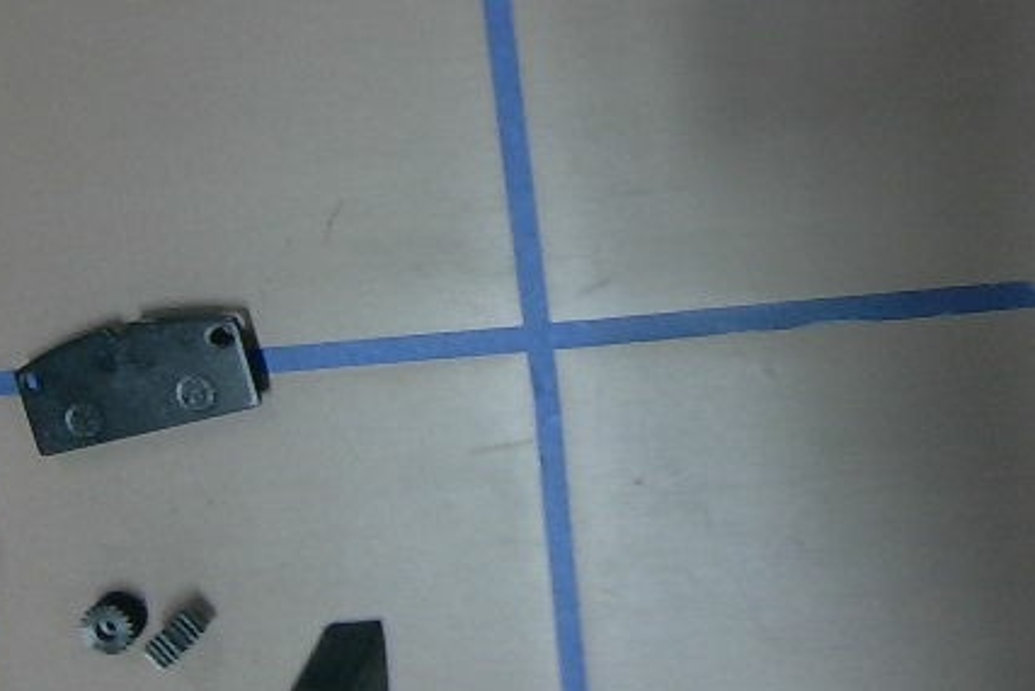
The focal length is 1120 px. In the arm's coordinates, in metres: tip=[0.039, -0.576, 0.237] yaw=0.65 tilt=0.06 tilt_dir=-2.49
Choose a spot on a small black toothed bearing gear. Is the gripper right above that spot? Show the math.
Small black toothed bearing gear: pixel (110, 626)
Where the gripper would land: (718, 317)
Error right in the picture: about -0.236 m
Error up in the picture: about -0.120 m
Picture right, in the arm's axes = (cos(yaw), sin(yaw)) = (cos(0.65), sin(0.65)) = (0.796, 0.605)
Picture up, in the arm's axes = (-sin(yaw), cos(yaw)) = (-0.605, 0.796)
Move = error right * picture right + error up * picture up = -0.236 * (0.796, 0.605) + (-0.120) * (-0.605, 0.796) = (-0.115, -0.238) m
Target = tip + move = (0.039, -0.576) + (-0.115, -0.238) = (-0.076, -0.814) m
Distance to move = sqrt((-0.115)^2 + (-0.238)^2) = 0.264 m
Lined up (within 0.02 m)? 0.264 >= 0.02, so no
